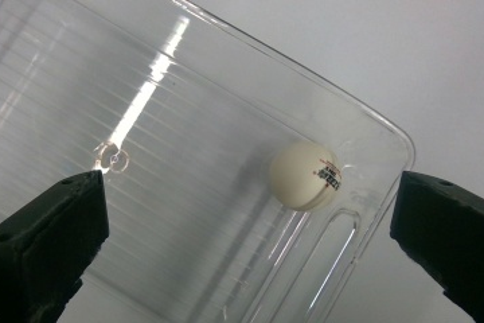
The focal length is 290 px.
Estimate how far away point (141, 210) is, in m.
0.194
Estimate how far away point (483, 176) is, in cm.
19.8
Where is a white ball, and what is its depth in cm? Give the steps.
Location: (304, 176)
Endpoints: (272, 189), (337, 162)
Size in pixels = sqrt((337 - 272)**2 + (189 - 162)**2) = 70 px
Physical size ~ 3.8 cm
Distance = focal length * physical size / size in pixels = 290 * 3.8 / 70 = 15.7 cm
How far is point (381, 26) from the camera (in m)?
0.200
